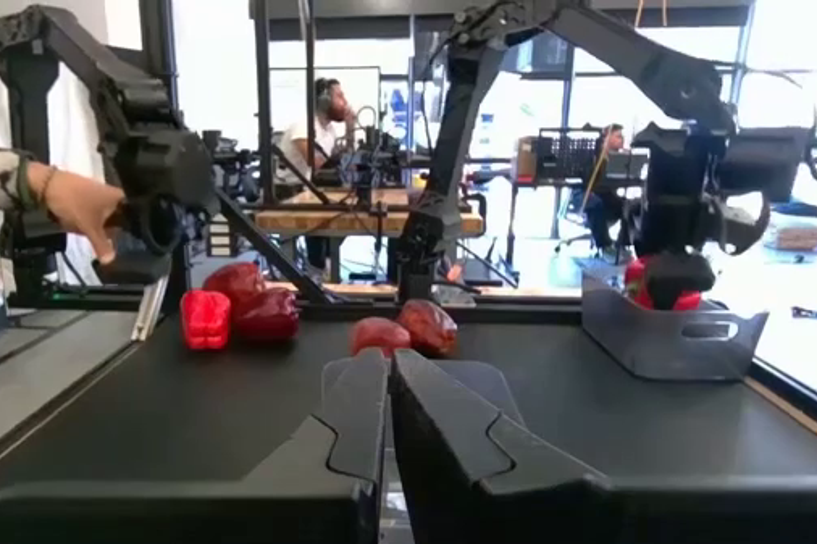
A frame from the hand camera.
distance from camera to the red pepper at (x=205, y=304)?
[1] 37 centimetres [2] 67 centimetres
2
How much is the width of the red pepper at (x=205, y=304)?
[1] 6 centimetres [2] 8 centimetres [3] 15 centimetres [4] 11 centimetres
1
